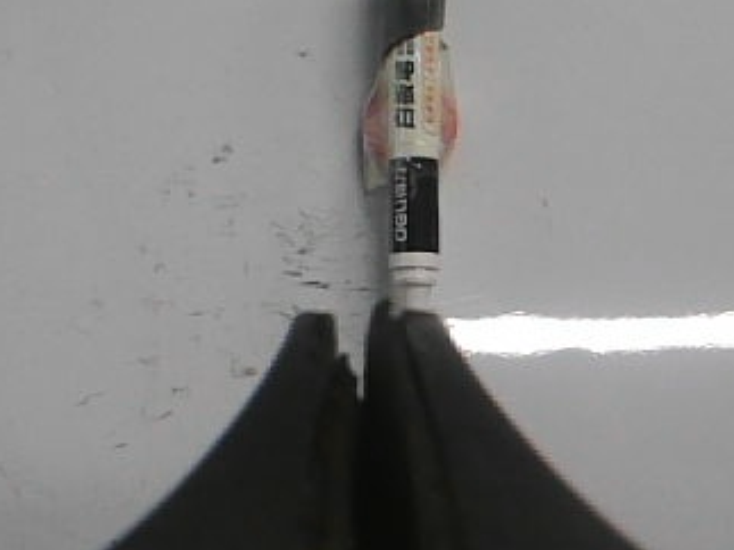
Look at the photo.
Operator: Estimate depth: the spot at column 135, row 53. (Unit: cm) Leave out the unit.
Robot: 35.0
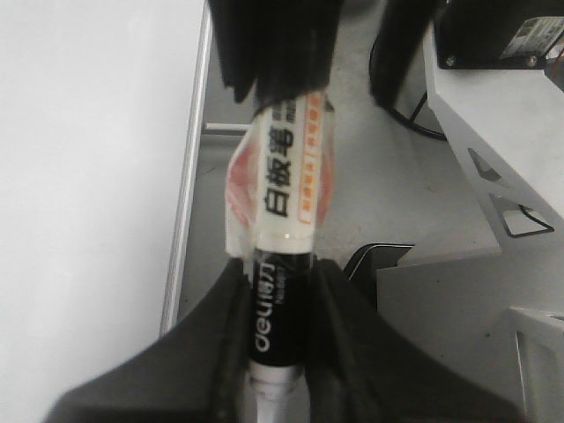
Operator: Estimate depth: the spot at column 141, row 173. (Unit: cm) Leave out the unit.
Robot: 39.6
